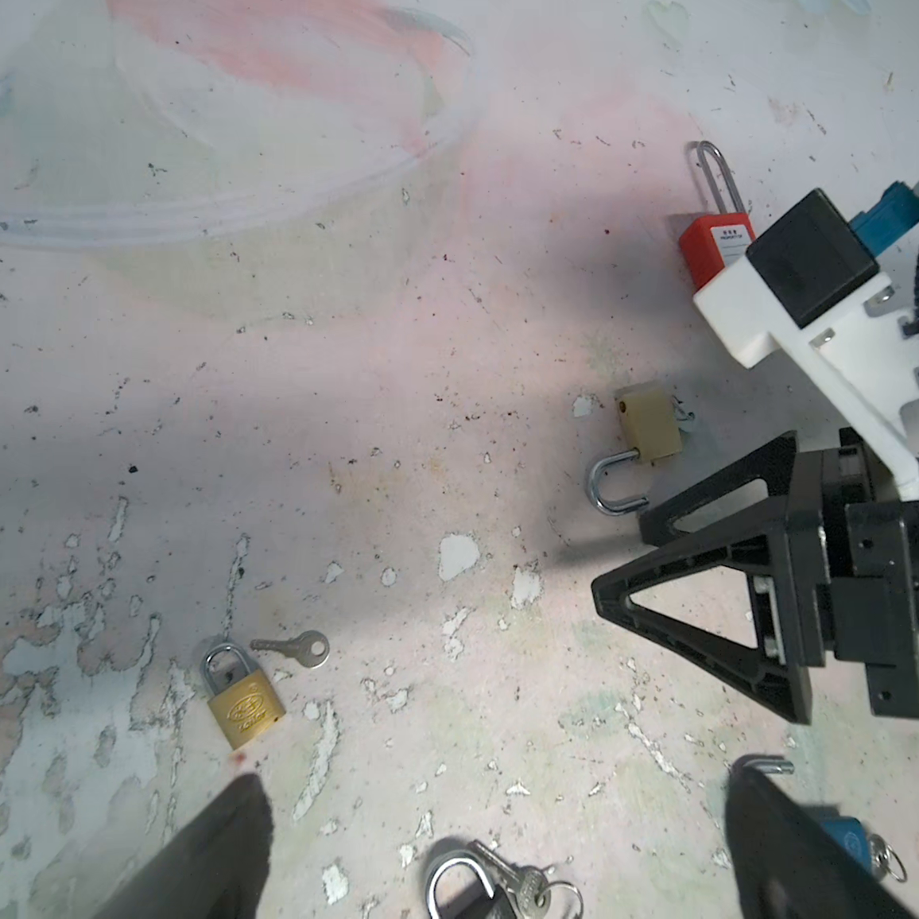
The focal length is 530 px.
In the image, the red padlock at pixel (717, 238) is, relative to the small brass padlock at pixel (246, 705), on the right.
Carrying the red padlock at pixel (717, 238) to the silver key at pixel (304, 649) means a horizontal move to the left in the frame.
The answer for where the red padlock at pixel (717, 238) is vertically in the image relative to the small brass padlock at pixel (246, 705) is up.
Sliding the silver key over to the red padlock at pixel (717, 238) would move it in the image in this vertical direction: up.
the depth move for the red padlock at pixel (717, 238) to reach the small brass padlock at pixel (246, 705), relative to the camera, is closer
